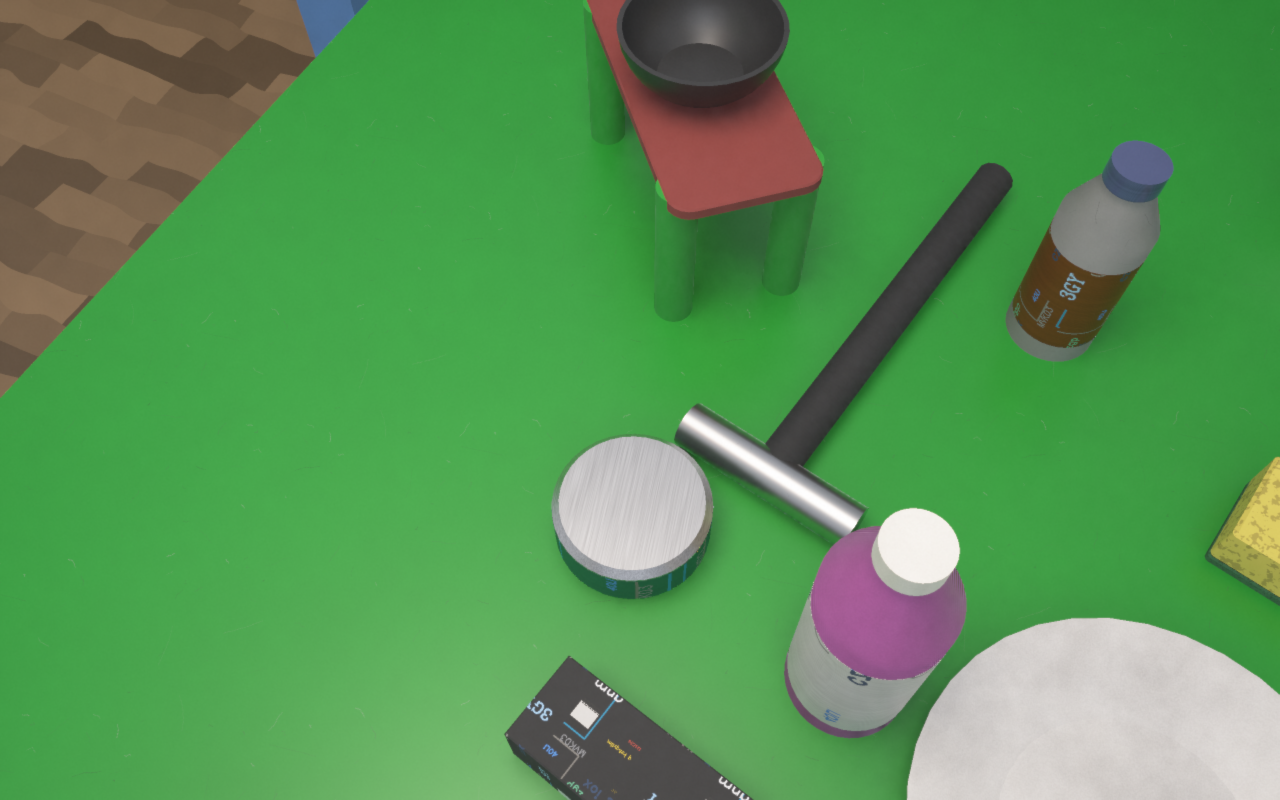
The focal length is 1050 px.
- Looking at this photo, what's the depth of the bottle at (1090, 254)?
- ~55.1 cm
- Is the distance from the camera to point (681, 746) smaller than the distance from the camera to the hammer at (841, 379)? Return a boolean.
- true
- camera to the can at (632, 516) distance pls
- ~54.2 cm
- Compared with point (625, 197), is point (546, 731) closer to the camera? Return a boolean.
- true
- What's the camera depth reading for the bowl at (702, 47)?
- ~61.1 cm
